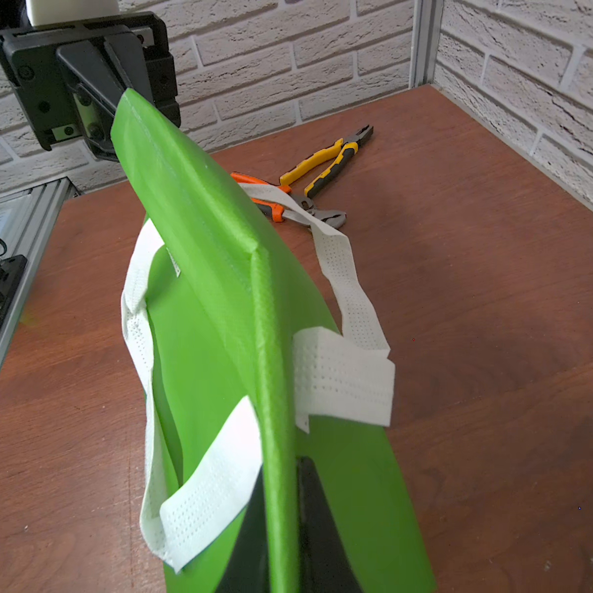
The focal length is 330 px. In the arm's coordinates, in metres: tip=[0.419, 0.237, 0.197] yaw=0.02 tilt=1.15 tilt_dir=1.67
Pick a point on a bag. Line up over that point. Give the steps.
Bag: pixel (276, 505)
Spot straight below the gripper: (290, 481)
Error right in the image ≈ 0.003 m
Error up in the image ≈ -0.010 m
Image right, in the arm's axes = (cos(yaw), sin(yaw)) = (cos(0.02), sin(0.02)) = (1.000, 0.020)
Image up, in the arm's axes = (-sin(yaw), cos(yaw)) = (-0.020, 1.000)
Move = error right × image right + error up × image up = 0.003 × (1.000, 0.020) + (-0.010) × (-0.020, 1.000) = (0.003, -0.010) m
Target = tip + move = (0.419, 0.237) + (0.003, -0.010) = (0.422, 0.227) m
Length of the move = √(0.003² + (-0.010)²) = 0.010 m
Already lined up (within 0.02 m)? 0.010 < 0.02, so yes
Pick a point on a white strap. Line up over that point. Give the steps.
White strap: pixel (184, 522)
Spot straight below the gripper: (290, 481)
Error right in the image ≈ -0.070 m
Error up in the image ≈ 0.000 m
Image right, in the arm's axes = (cos(yaw), sin(yaw)) = (cos(0.02), sin(0.02)) = (1.000, 0.020)
Image up, in the arm's axes = (-sin(yaw), cos(yaw)) = (-0.020, 1.000)
Move = error right × image right + error up × image up = -0.070 × (1.000, 0.020) + 0.000 × (-0.020, 1.000) = (-0.070, -0.001) m
Target = tip + move = (0.419, 0.237) + (-0.070, -0.001) = (0.349, 0.236) m
Length of the move = √((-0.070)² + (-0.001)²) = 0.070 m
Already lined up (within 0.02 m)? 0.070 ≥ 0.02, so no
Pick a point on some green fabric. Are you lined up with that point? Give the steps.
Green fabric: pixel (273, 293)
Spot straight below the gripper: (290, 481)
Error right in the image ≈ 0.003 m
Error up in the image ≈ 0.035 m
Image right, in the arm's axes = (cos(yaw), sin(yaw)) = (cos(0.02), sin(0.02)) = (1.000, 0.020)
Image up, in the arm's axes = (-sin(yaw), cos(yaw)) = (-0.020, 1.000)
Move = error right × image right + error up × image up = 0.003 × (1.000, 0.020) + 0.035 × (-0.020, 1.000) = (0.002, 0.035) m
Target = tip + move = (0.419, 0.237) + (0.002, 0.035) = (0.421, 0.272) m
Length of the move = √(0.002² + 0.035²) = 0.035 m
Lined up (within 0.02 m)? 0.035 ≥ 0.02, so no
